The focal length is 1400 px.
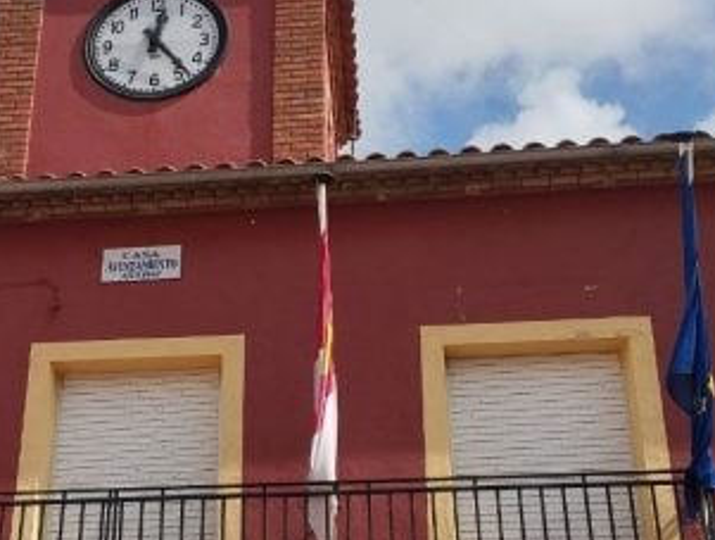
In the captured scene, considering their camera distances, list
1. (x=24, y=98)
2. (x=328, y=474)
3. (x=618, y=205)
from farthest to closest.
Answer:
(x=24, y=98) → (x=618, y=205) → (x=328, y=474)

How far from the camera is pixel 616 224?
29.7 ft

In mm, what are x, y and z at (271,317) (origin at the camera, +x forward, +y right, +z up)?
(8856, -540, -299)

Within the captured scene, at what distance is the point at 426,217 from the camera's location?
30.1 ft

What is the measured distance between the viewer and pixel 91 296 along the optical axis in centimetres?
901

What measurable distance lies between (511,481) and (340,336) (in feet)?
4.61

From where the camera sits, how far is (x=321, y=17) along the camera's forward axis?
39.4ft

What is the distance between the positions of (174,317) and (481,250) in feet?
6.52

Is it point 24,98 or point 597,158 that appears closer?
point 597,158

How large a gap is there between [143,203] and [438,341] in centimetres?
217

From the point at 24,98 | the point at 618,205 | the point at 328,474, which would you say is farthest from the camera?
the point at 24,98

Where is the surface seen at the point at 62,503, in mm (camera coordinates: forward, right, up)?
(7775, -1660, -1314)

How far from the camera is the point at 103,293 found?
9020mm

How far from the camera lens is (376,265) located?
901 cm

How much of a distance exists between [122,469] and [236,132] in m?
3.88

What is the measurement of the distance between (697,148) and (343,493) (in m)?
3.15

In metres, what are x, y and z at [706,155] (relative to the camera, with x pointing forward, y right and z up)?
(9.06, 2.15, 0.70)

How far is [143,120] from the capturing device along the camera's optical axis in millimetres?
11677

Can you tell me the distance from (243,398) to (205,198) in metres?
1.45

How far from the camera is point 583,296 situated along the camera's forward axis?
881cm

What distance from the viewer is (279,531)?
8.07 m

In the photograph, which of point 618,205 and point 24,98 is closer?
point 618,205
